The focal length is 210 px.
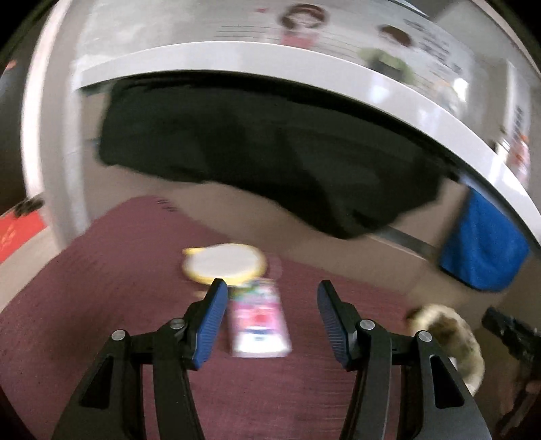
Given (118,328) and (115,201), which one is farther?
(115,201)

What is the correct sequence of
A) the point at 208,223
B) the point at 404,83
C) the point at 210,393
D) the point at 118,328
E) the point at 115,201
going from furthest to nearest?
1. the point at 404,83
2. the point at 115,201
3. the point at 208,223
4. the point at 118,328
5. the point at 210,393

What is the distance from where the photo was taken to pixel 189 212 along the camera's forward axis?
391mm

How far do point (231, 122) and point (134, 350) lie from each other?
0.968 feet

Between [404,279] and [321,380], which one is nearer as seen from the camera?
[321,380]

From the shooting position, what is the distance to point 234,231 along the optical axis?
0.382 meters

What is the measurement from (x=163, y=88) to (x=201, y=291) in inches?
13.83

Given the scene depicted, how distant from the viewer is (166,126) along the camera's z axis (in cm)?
29.1

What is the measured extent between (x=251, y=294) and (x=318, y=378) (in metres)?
0.135

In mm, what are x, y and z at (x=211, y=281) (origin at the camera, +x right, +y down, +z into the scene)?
(-75, 67, 248)

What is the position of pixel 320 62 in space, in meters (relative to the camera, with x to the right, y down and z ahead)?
(0.064, -0.217, 0.202)

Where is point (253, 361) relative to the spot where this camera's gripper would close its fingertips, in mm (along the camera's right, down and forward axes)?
(-20, 113, 66)

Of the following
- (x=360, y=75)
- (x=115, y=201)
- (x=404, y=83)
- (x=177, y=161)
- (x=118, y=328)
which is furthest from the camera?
(x=404, y=83)

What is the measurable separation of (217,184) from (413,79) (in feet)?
2.910

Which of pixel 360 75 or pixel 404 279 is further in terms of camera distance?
pixel 404 279

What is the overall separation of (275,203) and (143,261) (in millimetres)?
230

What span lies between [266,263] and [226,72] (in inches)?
12.38

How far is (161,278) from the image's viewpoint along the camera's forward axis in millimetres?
258

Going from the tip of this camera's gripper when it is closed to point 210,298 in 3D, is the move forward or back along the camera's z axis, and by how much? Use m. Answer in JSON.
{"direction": "back", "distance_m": 0.038}

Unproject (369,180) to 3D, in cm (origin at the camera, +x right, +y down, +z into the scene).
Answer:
(13.0, -6.4, 24.9)

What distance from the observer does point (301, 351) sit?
0.220 m

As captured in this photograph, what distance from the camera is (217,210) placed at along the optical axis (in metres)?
0.372

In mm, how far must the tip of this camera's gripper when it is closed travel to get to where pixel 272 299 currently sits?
133

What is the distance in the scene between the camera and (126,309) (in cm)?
19.7

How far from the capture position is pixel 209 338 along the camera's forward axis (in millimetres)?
76

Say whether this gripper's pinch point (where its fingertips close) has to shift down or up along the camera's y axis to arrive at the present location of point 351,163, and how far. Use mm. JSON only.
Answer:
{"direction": "up", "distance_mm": 118}

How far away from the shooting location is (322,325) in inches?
10.33
